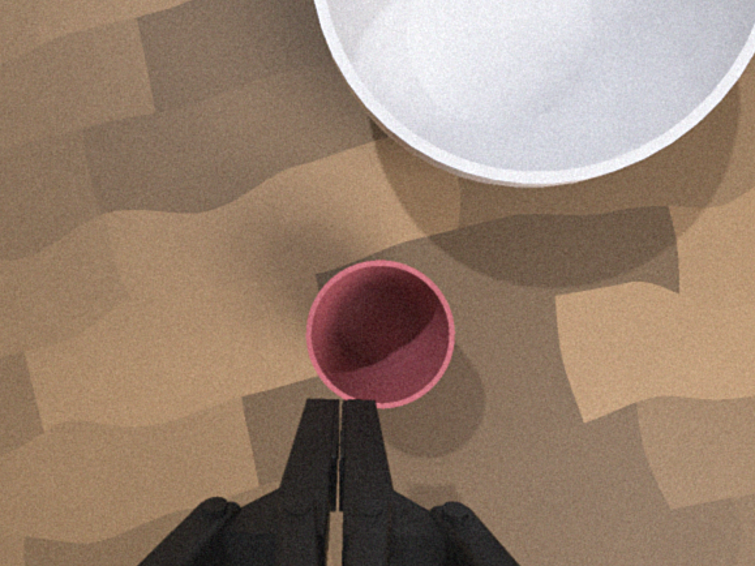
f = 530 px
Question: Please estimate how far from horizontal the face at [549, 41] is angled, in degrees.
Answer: 0°

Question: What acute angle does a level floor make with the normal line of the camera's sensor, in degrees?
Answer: 89°

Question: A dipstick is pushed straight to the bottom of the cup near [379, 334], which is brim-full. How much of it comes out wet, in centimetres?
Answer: 6 cm

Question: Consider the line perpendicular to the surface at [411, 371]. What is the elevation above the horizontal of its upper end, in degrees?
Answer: 7°

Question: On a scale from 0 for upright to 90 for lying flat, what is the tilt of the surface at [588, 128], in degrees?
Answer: 40°

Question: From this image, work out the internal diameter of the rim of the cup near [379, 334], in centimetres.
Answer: 5 cm

